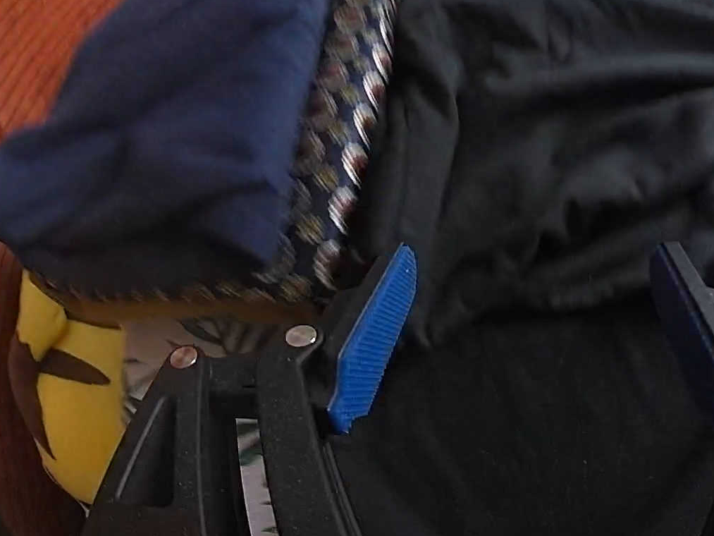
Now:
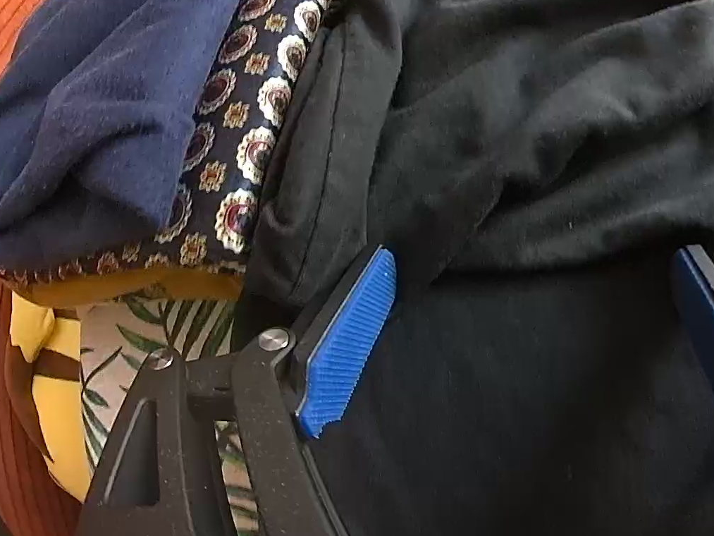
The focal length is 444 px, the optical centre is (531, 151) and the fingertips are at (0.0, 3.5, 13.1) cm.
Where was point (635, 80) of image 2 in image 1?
[642, 162]
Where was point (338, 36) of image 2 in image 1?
[401, 107]
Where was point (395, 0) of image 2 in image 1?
[448, 76]
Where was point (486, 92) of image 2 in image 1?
[524, 164]
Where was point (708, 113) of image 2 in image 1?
[698, 192]
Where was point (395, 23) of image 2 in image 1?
[451, 99]
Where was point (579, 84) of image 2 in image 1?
[599, 162]
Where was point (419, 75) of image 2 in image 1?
[469, 146]
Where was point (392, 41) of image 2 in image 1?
[450, 115]
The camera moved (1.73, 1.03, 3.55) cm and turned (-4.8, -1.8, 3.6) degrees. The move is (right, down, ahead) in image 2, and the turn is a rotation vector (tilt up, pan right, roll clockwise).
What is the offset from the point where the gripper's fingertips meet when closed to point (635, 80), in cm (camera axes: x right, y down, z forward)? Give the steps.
In image 1: (642, 162)
Lens distortion: small
Without the rotation = (642, 162) rotated by (4.8, 1.8, -3.6) degrees = (656, 117)
Disparity in y = 117 − 80 = 37 px
Pixels from centre = 117 − 151 = -34 px
Depth = (focal length × move down − pixels from centre × move ahead) / disparity = (444 × 1.03 − (-34) × 3.55) / 37 = (457.32 − (-120.7)) / 37 = 578.02 / 37 = 15.6 cm
Right of the camera ≈ 3.8 cm
Down from the camera ≈ -2.6 cm
Offset = (right, down, depth) − fingertips = (3.8, -2.6, 15.6) − (0.0, 3.5, 13.1) = (3.8, -6.1, 2.5) cm
Between the fingers? no
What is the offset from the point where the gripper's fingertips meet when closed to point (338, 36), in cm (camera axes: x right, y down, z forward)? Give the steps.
In image 1: (401, 107)
Lens distortion: too large to triangulate
Depth ≈ 13.7 cm
Right of the camera ≈ -6.6 cm
Down from the camera ≈ -3.9 cm
Offset = (right, down, depth) − fingertips = (-6.6, -3.9, 13.7) − (0.0, 3.5, 13.1) = (-6.6, -7.4, 0.6) cm
Between the fingers? no
